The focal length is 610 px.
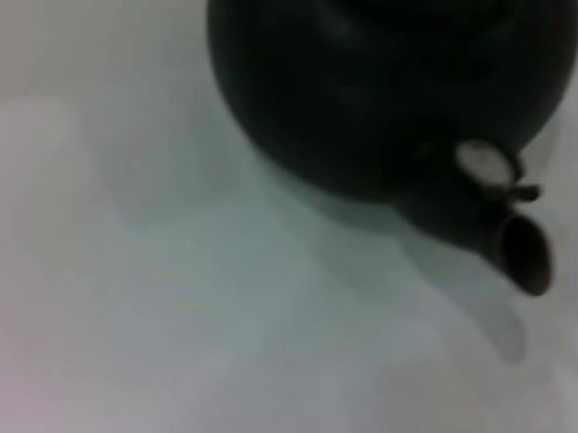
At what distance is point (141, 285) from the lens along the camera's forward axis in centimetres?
22.9

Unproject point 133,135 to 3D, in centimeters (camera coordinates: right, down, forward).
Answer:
(-6.4, -3.4, 25.1)

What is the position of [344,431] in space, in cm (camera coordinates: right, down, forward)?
(2.0, 7.6, 21.7)

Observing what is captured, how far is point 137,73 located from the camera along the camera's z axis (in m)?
0.262

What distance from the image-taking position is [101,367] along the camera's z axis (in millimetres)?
216

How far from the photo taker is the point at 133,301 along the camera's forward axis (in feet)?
0.741

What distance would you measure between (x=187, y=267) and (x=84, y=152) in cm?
6.4

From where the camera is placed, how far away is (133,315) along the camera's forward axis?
0.735ft

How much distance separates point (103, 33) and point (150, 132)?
0.053 meters

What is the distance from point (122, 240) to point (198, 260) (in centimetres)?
3.0

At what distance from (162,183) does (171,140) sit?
20 millimetres

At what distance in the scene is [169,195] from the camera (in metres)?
0.244

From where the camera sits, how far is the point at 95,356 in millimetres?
217

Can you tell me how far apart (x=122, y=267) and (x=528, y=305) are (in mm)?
156

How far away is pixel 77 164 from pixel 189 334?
0.272ft

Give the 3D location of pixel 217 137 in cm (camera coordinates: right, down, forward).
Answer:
(-3.0, -3.3, 25.4)

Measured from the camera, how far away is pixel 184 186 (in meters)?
0.246

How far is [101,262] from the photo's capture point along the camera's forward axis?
231mm
